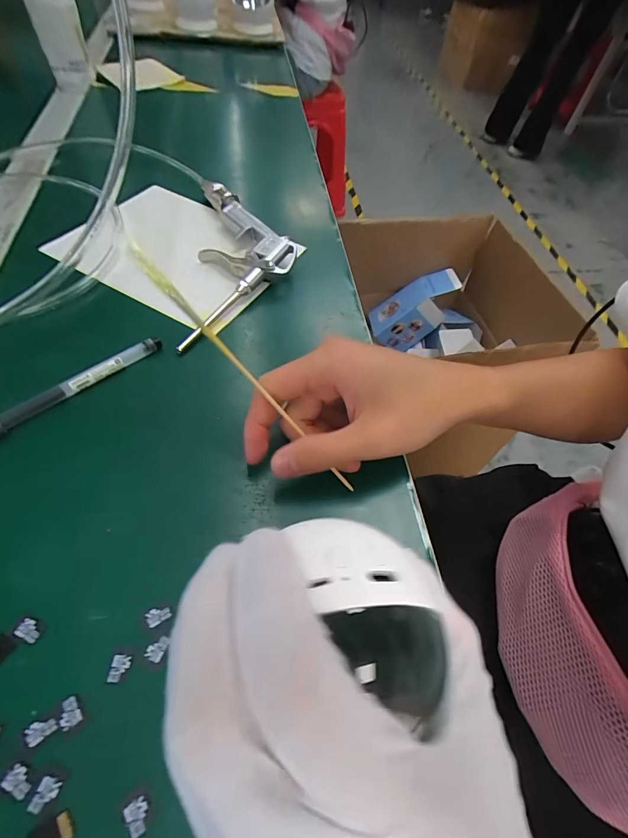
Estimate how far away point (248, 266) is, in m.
0.333
